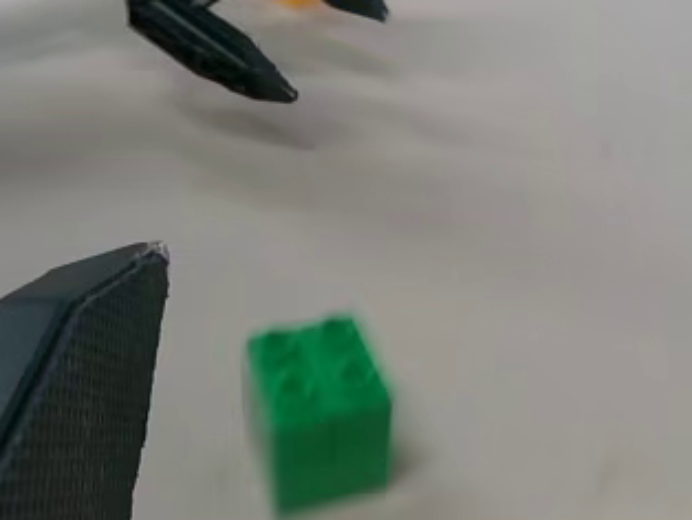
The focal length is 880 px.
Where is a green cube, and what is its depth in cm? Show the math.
Position in the image: (320, 395)
Edges: (297, 327), (345, 497)
Apparent span = √((345 − 297)² + (497 − 327)²) = 177 px
Actual span ≈ 4.3 cm
Distance = focal length × actual span ÷ apparent span = 880 × 4.3 ÷ 177 = 21.4 cm
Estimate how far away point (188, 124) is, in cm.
36.4
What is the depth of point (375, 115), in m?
0.38
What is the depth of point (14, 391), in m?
0.07
